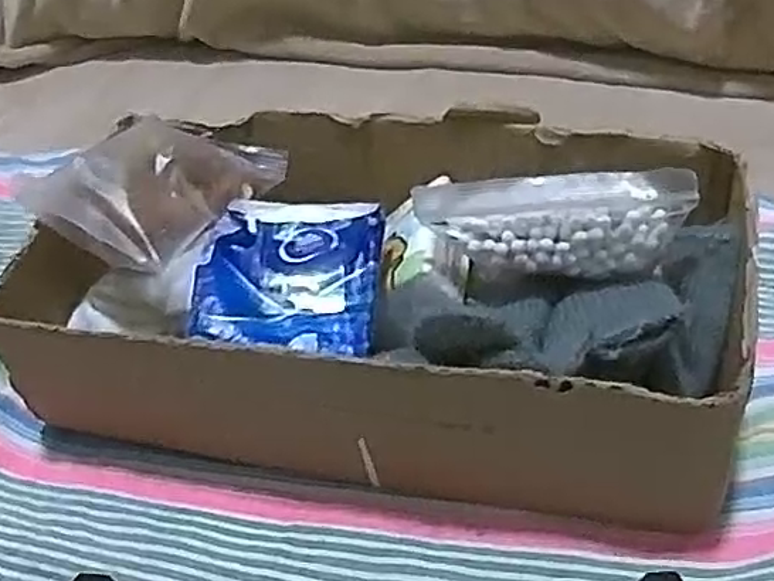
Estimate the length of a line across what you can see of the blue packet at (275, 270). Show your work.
True size: about 6.0 cm
Opposite edges: (197, 261), (377, 283)
Size in pixels = sqrt((377 - 197)^2 + (283 - 261)^2) = 181 px
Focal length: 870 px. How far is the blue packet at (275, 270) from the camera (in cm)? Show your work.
Depth = focal length * true size / size in pixels = 870 * 6.0 / 181 = 28.8 cm
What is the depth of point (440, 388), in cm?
23.7
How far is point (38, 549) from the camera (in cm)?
29.2
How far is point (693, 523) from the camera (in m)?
0.254
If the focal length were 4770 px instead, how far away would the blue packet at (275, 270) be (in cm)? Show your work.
Depth = focal length * true size / size in pixels = 4770 * 6.0 / 181 = 158.1 cm
